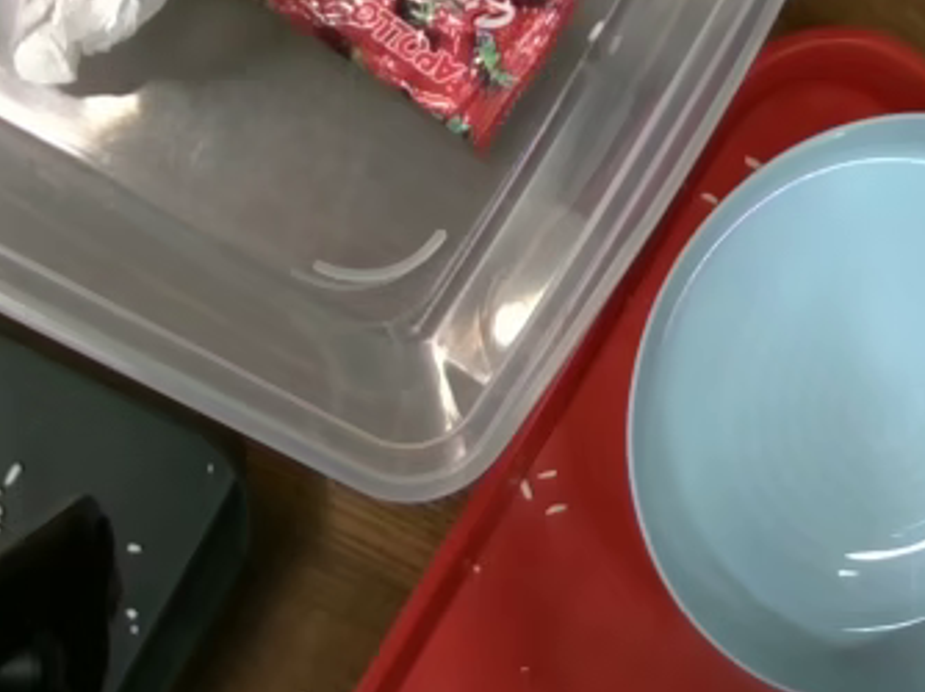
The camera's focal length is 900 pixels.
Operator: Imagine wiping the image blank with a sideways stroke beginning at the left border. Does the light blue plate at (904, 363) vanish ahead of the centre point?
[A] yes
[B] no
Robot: [B]
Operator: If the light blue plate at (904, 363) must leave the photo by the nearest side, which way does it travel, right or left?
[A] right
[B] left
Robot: [A]
